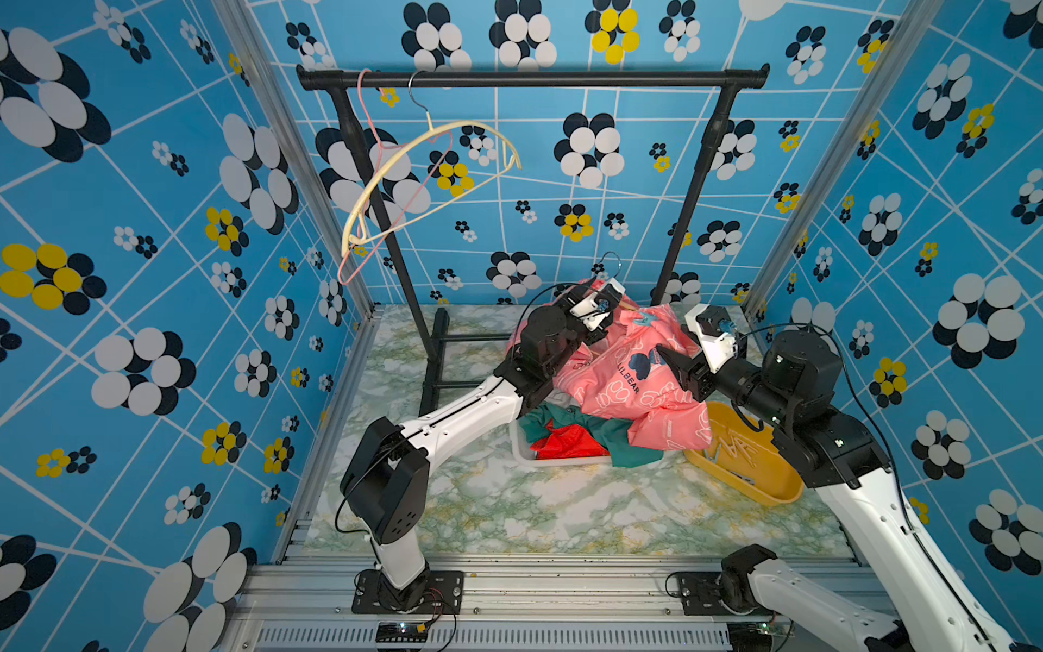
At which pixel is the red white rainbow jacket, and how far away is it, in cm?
(569, 442), 84.3 cm
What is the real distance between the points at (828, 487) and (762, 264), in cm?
86.6
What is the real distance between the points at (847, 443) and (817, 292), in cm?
69.3
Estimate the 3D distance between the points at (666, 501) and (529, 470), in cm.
30.4
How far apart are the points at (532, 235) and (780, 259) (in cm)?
67.8
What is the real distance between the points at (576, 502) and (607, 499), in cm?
6.7
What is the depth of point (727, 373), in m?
0.546
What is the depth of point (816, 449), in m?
0.439
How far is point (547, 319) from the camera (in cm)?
59.1
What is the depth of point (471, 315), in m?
1.218
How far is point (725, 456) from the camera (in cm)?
91.7
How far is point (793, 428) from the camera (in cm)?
45.4
